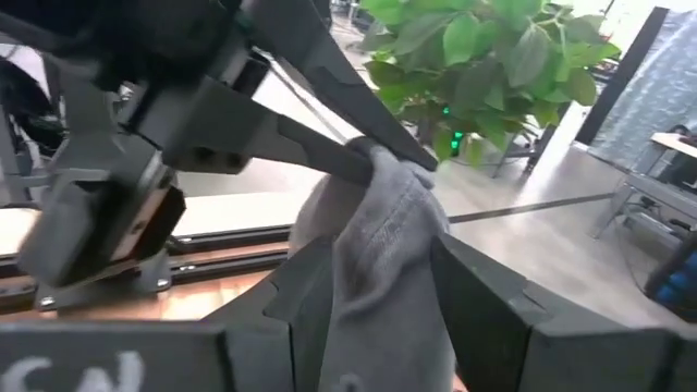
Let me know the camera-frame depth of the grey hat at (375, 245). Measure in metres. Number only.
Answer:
0.121
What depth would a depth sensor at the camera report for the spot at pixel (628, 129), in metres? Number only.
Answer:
3.569
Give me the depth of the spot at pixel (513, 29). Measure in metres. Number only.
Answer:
0.242
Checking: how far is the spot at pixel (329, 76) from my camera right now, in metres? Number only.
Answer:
0.125
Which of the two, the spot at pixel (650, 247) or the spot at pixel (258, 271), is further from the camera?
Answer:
spot at pixel (650, 247)
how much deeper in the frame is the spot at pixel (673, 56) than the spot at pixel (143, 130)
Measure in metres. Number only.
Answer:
3.129
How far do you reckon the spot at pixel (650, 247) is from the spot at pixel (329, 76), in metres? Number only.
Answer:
3.504
